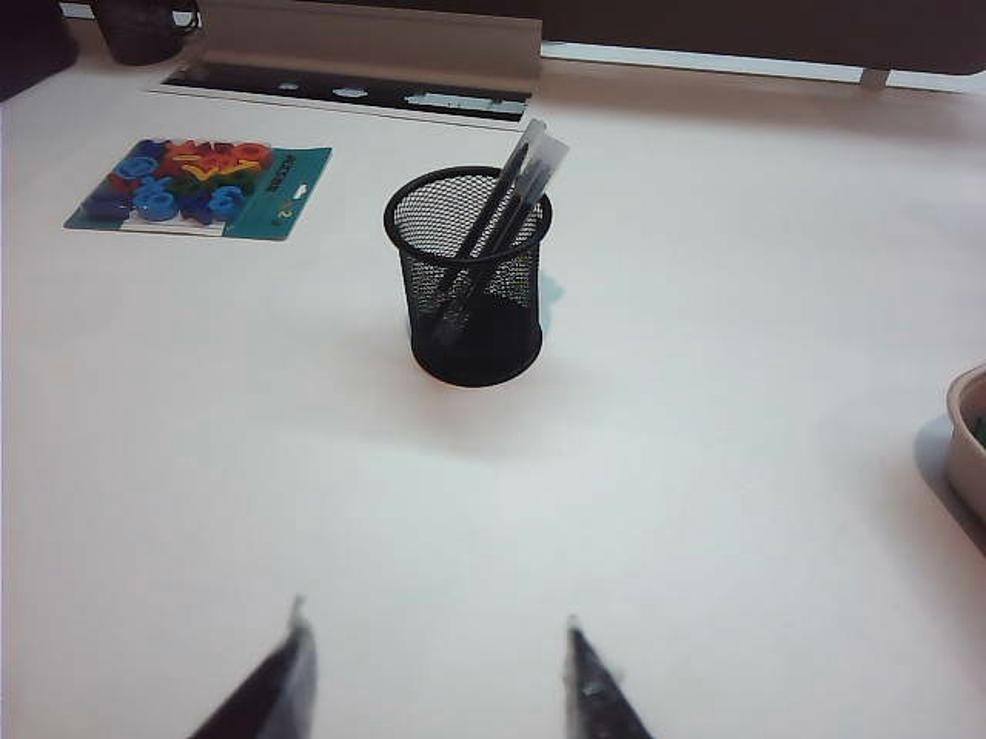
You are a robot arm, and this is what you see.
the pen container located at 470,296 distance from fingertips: 11 inches
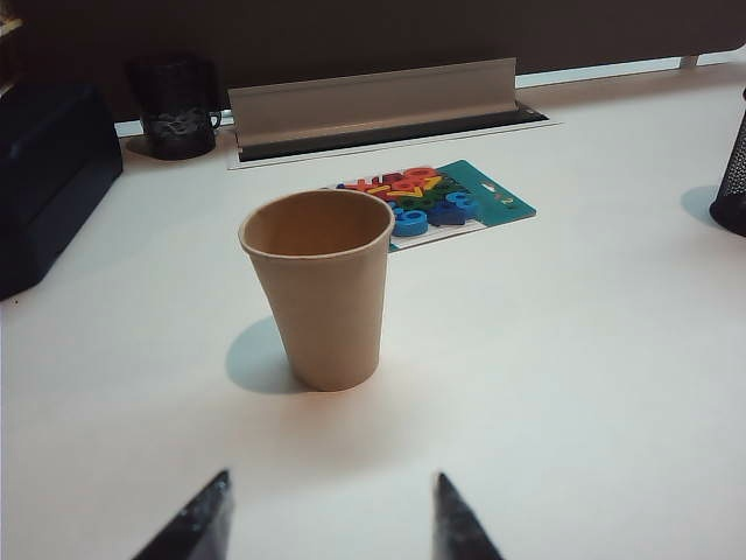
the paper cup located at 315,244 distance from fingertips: 9 inches
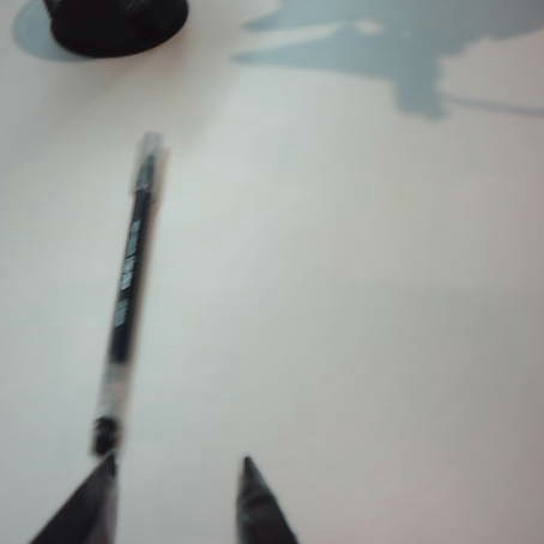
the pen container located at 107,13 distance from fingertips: 11 inches
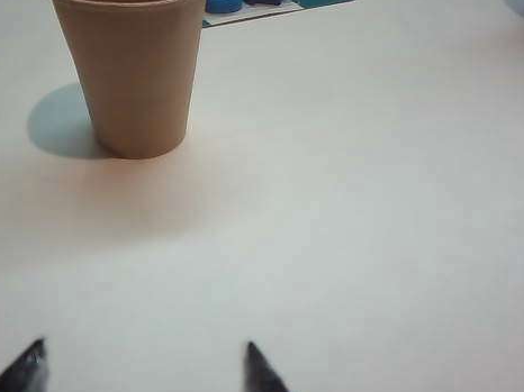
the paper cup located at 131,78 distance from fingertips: 6 inches
